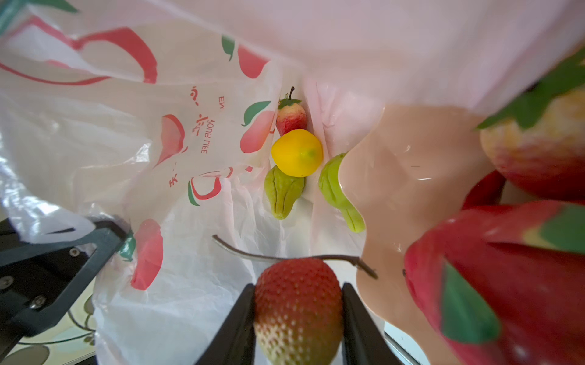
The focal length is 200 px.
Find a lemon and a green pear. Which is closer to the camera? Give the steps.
Lemon: at (297, 153), depth ≈ 27.3 cm
Green pear: at (283, 192), depth ≈ 32.5 cm
Depths: 27.3 < 32.5
Answer: lemon
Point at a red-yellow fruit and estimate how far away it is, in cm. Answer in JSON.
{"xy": [538, 148], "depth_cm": 8.7}
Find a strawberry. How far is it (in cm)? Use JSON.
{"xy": [299, 309], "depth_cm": 8.4}
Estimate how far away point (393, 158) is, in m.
0.164
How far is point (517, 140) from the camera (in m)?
0.093
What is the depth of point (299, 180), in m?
0.334
